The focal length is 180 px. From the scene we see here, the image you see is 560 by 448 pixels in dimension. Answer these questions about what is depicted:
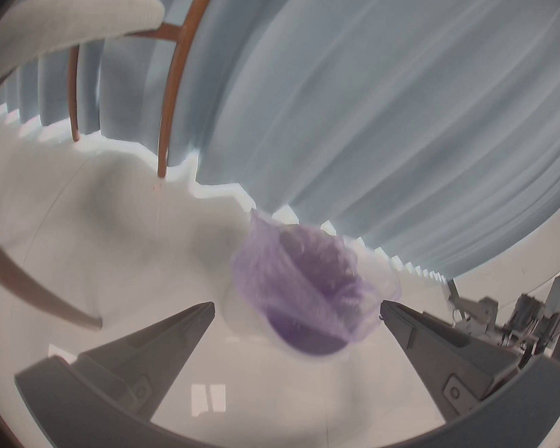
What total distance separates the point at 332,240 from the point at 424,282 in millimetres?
1341

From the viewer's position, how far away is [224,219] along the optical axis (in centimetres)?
52.4

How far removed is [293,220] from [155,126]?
549 mm

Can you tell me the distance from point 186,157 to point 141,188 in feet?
0.52

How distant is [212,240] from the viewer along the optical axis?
0.47 meters

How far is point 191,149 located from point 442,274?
210.3cm

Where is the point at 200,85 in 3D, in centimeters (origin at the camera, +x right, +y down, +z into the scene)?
(-18.0, -30.0, 30.5)

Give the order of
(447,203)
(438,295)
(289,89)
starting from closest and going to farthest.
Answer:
(289,89)
(447,203)
(438,295)

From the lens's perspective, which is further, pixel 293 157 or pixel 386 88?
pixel 293 157

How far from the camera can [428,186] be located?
0.44 meters

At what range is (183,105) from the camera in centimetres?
32.9

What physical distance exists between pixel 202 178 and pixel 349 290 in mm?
469

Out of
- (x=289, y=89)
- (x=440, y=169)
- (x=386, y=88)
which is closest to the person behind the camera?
(x=386, y=88)

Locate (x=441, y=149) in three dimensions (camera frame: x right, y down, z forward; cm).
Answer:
(48.9, -22.6, 38.3)

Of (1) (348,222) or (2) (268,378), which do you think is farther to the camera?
(1) (348,222)

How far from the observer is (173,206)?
451 mm

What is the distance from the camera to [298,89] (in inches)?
13.54

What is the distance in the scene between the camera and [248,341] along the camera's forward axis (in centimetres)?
38.0

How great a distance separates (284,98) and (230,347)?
0.58 metres

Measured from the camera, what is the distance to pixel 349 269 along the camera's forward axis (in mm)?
321

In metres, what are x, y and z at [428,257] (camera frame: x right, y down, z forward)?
(0.978, 0.230, 0.924)

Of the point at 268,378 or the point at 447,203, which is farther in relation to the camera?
the point at 447,203

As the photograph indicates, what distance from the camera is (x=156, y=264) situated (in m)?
0.36
